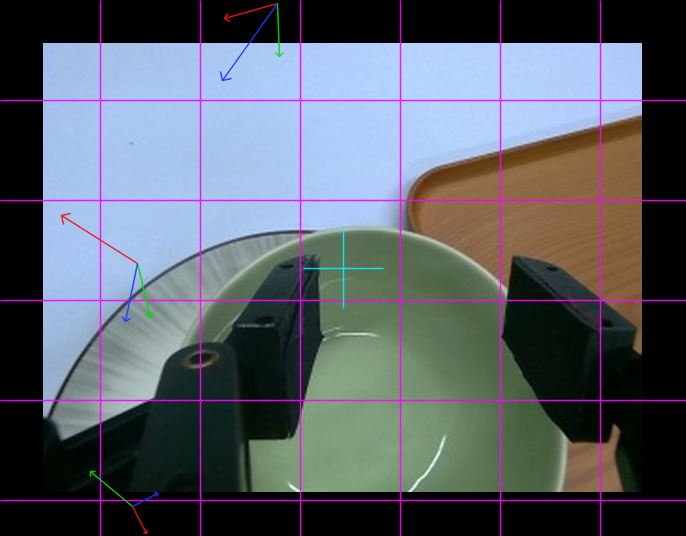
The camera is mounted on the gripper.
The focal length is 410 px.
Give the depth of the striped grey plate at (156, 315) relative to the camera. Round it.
about 7 inches

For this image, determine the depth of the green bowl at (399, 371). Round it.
about 7 inches

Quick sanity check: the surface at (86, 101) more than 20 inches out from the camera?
no

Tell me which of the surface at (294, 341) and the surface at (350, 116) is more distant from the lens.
the surface at (350, 116)

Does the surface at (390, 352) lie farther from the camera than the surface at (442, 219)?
no

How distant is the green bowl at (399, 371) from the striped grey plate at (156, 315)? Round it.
about 4 inches

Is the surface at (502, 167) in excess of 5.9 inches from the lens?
yes

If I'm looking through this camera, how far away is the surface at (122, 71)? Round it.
about 10 inches

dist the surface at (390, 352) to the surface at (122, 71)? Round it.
about 9 inches

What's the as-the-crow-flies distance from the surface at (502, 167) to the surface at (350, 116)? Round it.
about 4 inches

